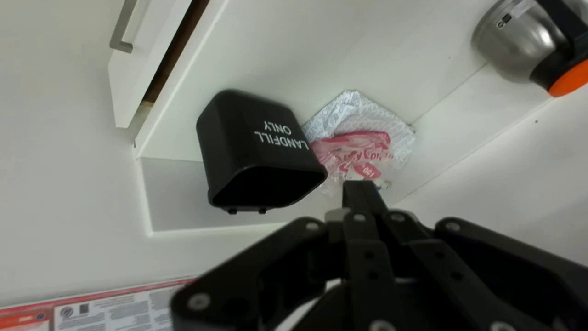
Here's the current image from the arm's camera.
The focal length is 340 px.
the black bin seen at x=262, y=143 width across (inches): 7.0
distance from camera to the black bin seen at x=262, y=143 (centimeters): 49.4
